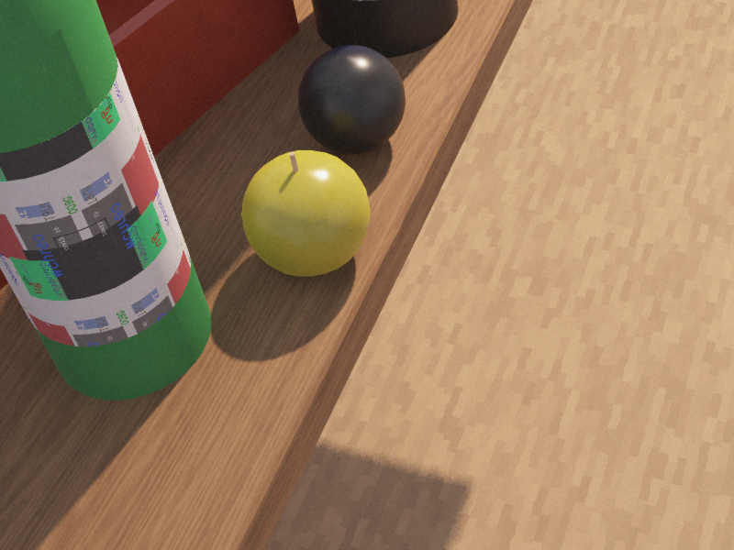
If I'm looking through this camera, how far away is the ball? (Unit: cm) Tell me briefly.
I'd say 54.1 centimeters.

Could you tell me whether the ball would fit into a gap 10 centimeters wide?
Yep.

